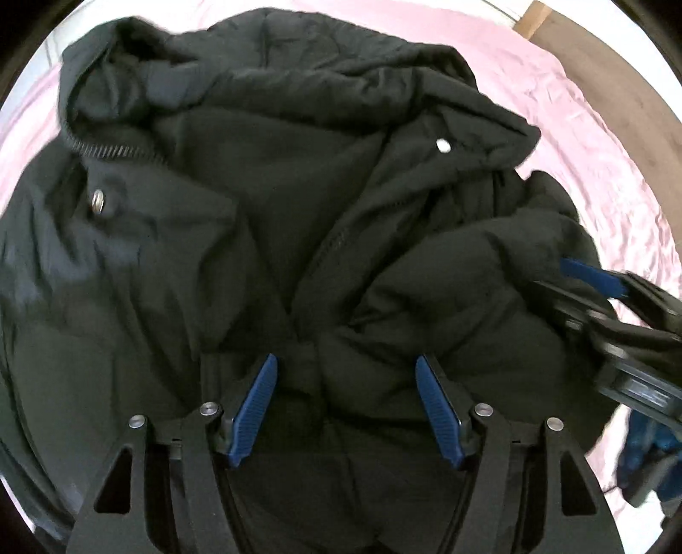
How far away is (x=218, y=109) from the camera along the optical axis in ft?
0.394

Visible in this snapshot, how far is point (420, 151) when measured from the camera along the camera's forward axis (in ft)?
0.489

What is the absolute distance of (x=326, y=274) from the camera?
0.121 metres

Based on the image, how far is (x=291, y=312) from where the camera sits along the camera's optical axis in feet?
0.386

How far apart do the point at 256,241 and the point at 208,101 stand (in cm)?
10.8

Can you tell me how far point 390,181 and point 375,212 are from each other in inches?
0.92

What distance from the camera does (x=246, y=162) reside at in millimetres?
122

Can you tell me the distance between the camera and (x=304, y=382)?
102mm

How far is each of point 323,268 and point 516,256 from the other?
9.9 centimetres

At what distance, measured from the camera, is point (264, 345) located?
10.9cm

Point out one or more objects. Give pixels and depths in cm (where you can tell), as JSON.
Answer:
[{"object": "pink bed sheet", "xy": [596, 140]}, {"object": "black puffer jacket", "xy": [264, 204], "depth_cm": 11.9}, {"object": "metal snap", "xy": [97, 200]}]

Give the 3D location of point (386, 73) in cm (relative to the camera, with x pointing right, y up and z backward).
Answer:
(3.3, 17.4, -15.8)

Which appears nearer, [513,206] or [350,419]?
[350,419]

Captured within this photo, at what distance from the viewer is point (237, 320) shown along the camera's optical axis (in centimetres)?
10.1

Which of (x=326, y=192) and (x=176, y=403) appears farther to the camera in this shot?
(x=326, y=192)

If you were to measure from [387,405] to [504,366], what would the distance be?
0.057 m

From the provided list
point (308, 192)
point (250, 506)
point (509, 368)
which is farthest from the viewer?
point (308, 192)

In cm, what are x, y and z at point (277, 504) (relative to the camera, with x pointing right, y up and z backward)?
(-2.7, -8.5, -7.5)
